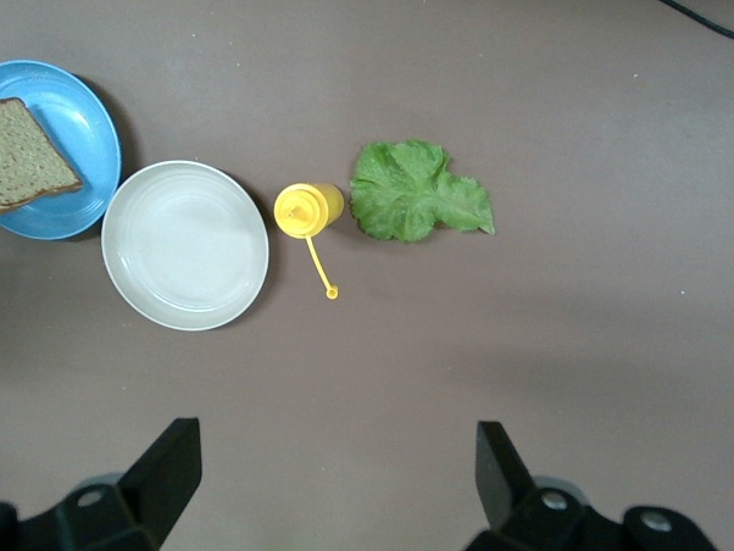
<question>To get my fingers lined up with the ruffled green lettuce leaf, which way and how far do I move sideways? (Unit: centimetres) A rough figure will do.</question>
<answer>Right: 6 cm.</answer>
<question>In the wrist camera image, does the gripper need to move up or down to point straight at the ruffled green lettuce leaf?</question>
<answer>Up.</answer>
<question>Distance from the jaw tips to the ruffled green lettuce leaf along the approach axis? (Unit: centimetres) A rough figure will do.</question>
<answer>Roughly 37 cm.</answer>
